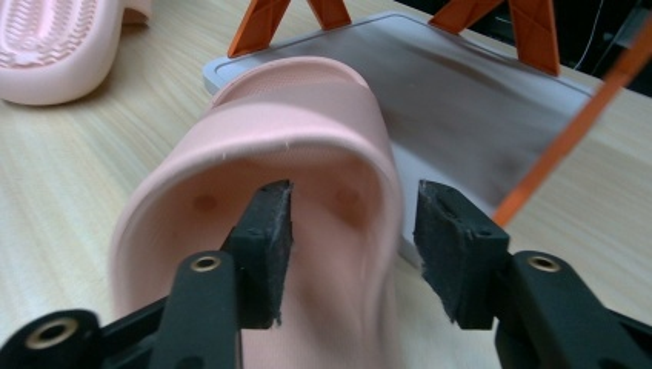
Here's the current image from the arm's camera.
For the point at [543, 228] versus the point at [406, 346], closer to the camera is the point at [406, 346].
Between the point at [137, 335] and the point at [449, 69], the one lying at greater depth is the point at [449, 69].
The picture puts the point at [119, 96] at a depth of 9.7 inches.
The z-distance from the camera to the point at [309, 45] is 12.2 inches.
The camera sees the point at [20, 116] at a depth of 8.7 inches.
The 3D distance between the point at [309, 45] and the point at [449, 69] comes to 5.1 inches.
The distance of the point at [543, 228] from the point at [406, 346] is about 4.4 inches.
